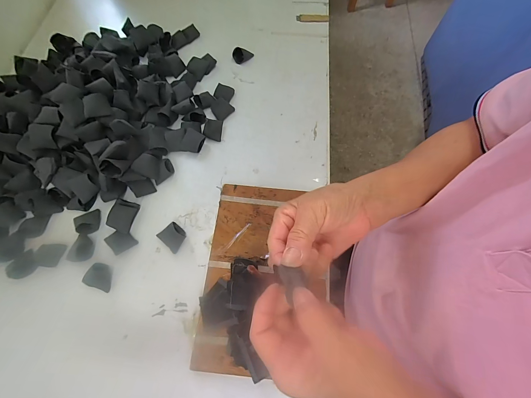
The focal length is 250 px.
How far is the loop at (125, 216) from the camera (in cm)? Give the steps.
Endpoints: (128, 201), (116, 230)
Actual size ≈ 5.2 cm
Size in the image = √((128 − 116)² + (230 − 201)²) = 31 px
Distance from the camera = focal length × actual size / size in the image = 250 × 5.2 / 31 = 41.9 cm
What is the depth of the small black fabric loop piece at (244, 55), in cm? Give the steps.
Endpoints: (233, 49), (252, 58)
Actual size ≈ 4.4 cm
Size in the image = √((252 − 233)² + (58 − 49)²) = 21 px
Distance from the camera = focal length × actual size / size in the image = 250 × 4.4 / 21 = 52.4 cm
